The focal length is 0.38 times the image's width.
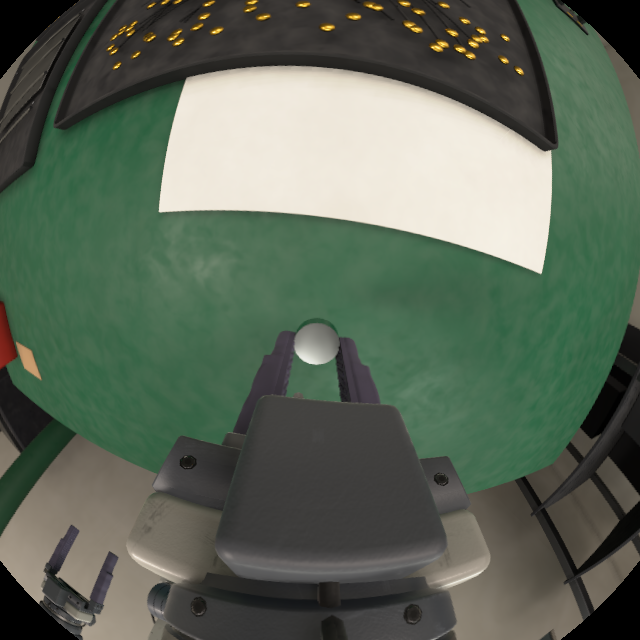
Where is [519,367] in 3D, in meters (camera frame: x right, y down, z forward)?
(0.355, 0.085, 0.320)

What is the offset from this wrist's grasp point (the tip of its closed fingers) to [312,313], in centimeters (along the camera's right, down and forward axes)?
(-0.6, -2.5, 11.9)

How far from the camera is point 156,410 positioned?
1.146 ft

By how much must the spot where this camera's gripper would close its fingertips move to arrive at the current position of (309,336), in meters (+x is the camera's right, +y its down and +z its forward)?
(-0.004, -0.007, -0.013)

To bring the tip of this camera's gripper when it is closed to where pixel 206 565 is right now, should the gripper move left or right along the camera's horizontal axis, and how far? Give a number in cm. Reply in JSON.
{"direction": "left", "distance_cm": 1.8}

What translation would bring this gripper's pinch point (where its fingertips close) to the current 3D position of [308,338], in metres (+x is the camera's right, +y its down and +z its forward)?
(-0.005, -0.006, -0.012)

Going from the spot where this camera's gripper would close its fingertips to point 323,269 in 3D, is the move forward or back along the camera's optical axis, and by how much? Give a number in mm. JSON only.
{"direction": "forward", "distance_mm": 101}

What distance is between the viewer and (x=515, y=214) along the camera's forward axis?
0.230 m

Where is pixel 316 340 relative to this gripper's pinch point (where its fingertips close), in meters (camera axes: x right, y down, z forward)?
(0.000, -0.004, -0.012)

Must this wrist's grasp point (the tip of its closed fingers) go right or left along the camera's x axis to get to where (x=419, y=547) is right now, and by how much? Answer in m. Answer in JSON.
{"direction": "right", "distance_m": 0.016}

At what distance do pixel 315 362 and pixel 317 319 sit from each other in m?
0.029

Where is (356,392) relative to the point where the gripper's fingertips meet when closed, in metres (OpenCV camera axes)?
(0.019, 0.016, -0.062)

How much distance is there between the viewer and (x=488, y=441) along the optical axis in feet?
1.263

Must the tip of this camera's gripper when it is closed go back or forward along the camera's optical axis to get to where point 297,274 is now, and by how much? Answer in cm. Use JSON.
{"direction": "forward", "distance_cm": 10.3}

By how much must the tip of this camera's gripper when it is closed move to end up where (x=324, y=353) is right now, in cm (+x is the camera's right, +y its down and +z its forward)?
(0.6, 0.5, -0.9)

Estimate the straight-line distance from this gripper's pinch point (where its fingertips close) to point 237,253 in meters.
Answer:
0.162

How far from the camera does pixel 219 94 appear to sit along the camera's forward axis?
0.599 ft

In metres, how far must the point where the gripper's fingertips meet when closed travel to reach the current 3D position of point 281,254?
0.138

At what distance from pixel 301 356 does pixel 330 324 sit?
2.9 centimetres

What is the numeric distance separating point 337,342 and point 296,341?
0.088 feet
